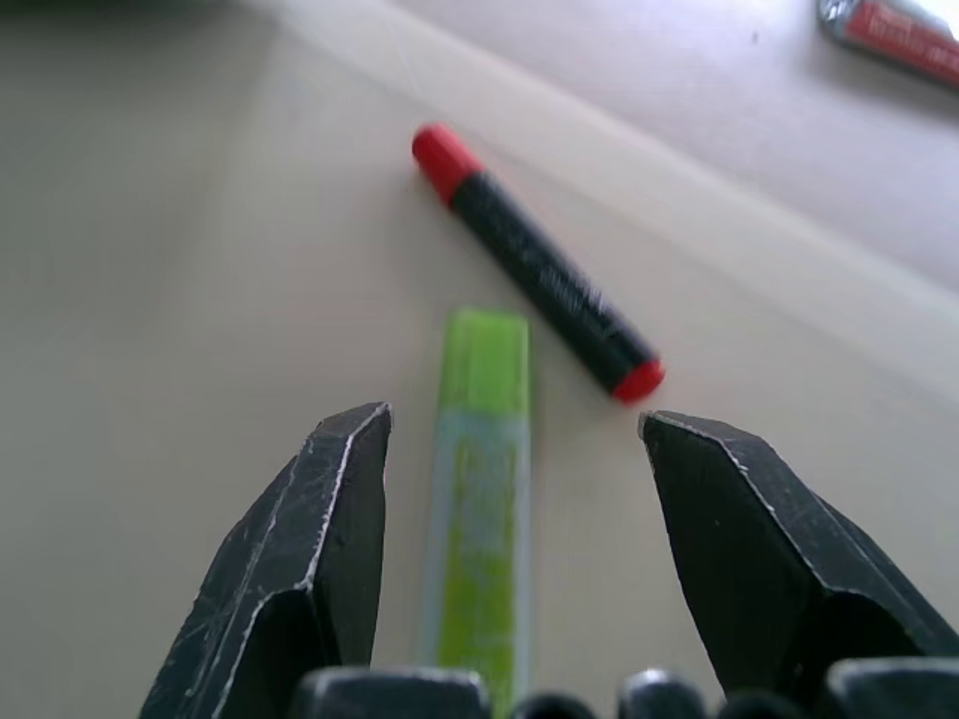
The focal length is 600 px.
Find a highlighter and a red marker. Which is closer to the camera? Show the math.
Highlighter: at (483, 495), depth ~ 14.5 cm
Red marker: at (540, 277), depth ~ 17.9 cm
Compare the depths: 14.5 < 17.9
Answer: highlighter
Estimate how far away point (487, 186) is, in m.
0.19
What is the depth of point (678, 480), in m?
0.09
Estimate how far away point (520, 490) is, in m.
0.15
